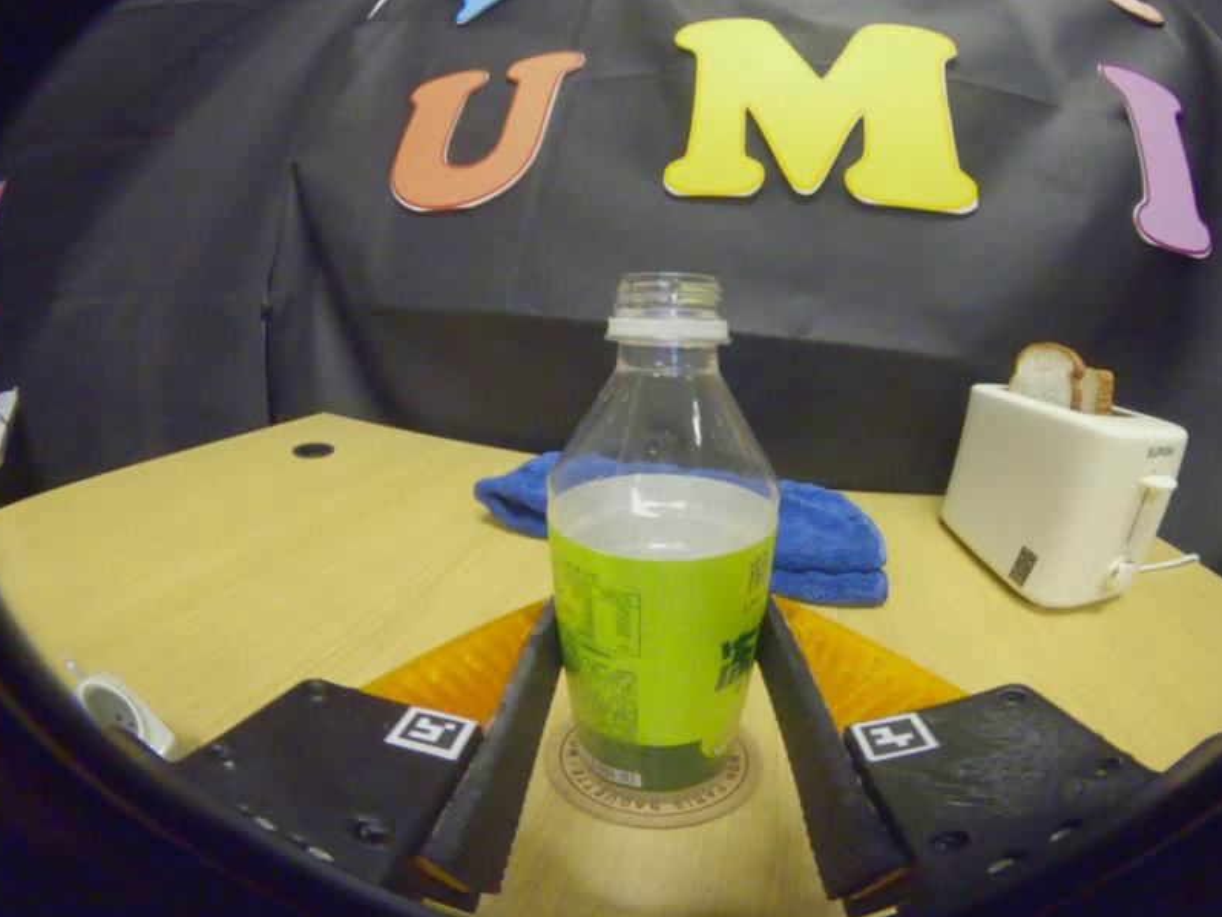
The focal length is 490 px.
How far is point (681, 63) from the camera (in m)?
0.503
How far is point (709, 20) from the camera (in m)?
0.483
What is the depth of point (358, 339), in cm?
68.1
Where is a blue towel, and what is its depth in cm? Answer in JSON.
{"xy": [825, 532], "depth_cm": 35.1}
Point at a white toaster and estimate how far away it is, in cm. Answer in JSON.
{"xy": [1064, 474], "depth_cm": 25.6}
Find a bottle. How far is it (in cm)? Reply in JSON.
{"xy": [661, 474], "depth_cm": 11.0}
